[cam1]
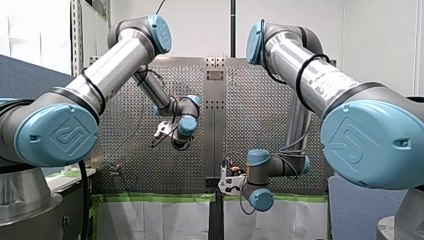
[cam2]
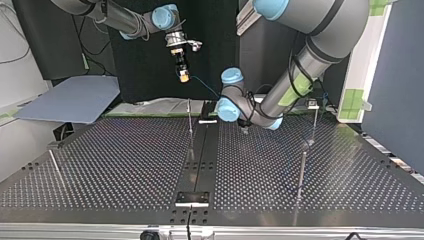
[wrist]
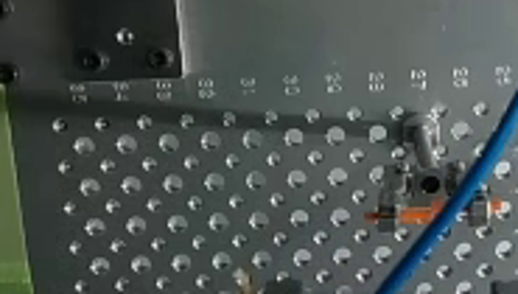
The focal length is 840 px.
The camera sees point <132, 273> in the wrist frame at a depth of 42.7 cm.
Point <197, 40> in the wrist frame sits 40.4 cm from the camera.
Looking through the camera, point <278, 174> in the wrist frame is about 40.8 cm away.
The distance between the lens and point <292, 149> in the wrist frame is 40.5 cm.
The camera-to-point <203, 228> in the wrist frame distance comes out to 41.8 cm.
